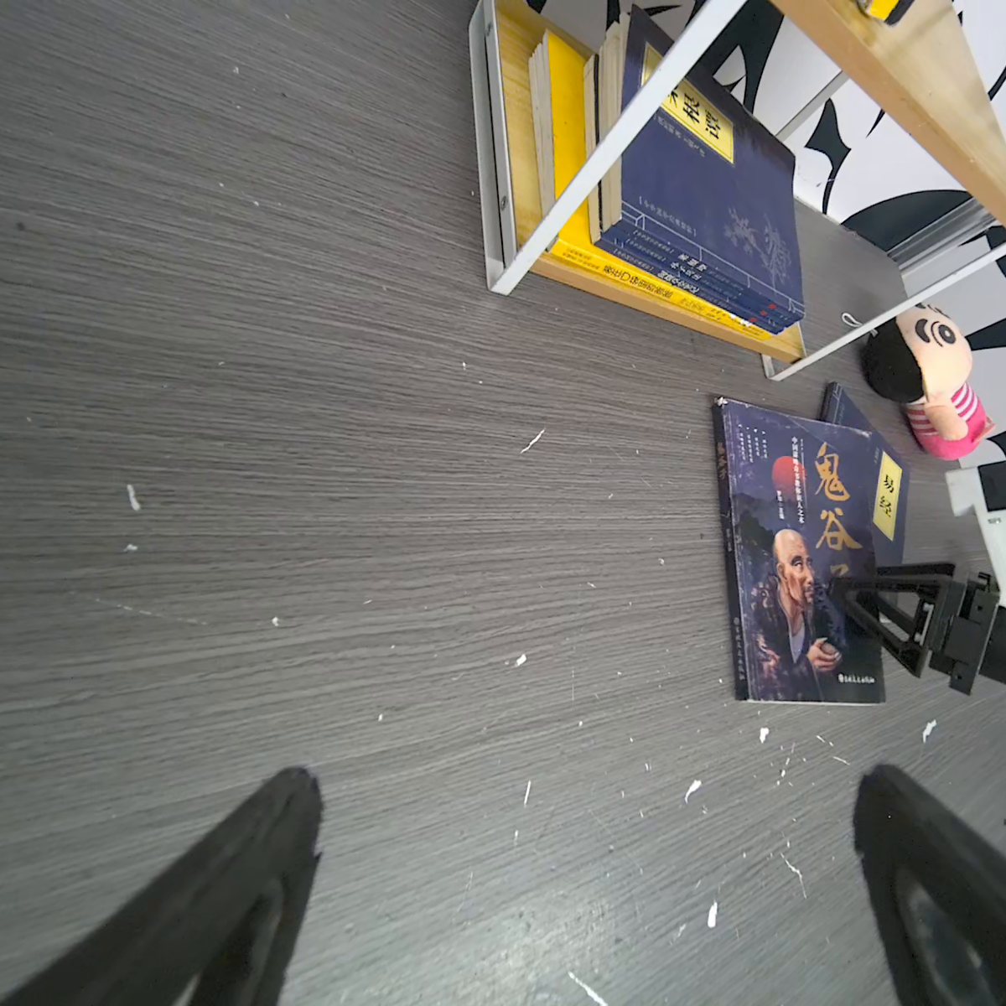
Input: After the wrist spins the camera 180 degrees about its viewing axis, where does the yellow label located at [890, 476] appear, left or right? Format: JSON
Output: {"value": "left"}
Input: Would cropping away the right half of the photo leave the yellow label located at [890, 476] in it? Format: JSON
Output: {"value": "no"}
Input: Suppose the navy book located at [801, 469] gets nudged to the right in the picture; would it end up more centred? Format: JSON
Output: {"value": "no"}
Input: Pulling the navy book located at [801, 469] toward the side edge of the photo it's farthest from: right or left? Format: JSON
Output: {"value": "left"}
